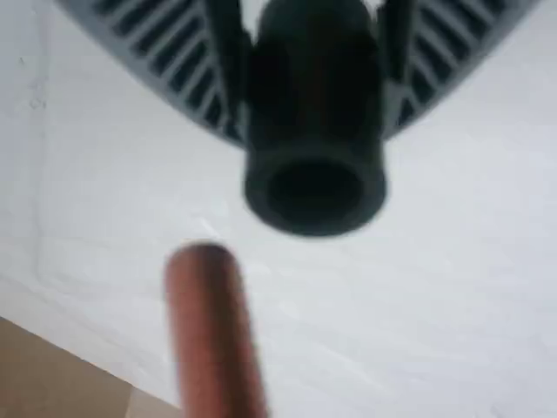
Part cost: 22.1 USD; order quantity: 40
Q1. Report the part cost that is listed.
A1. The listed part cost is 22.1 USD.

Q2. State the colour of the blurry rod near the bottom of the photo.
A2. The rod is a reddish-brown, copper-like colour.

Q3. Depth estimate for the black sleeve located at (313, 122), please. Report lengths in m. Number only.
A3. 0.076

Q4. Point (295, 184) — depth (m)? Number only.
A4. 0.093

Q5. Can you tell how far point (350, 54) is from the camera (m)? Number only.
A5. 0.083

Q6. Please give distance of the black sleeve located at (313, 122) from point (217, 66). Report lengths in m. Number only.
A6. 0.021

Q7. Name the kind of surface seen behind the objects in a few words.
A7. A plain white surface

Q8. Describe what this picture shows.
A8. A close-up view shows a dark hollow cylinder between ribbed gripper fingers, with a blurry reddish-brown rod nearby over a white surface.

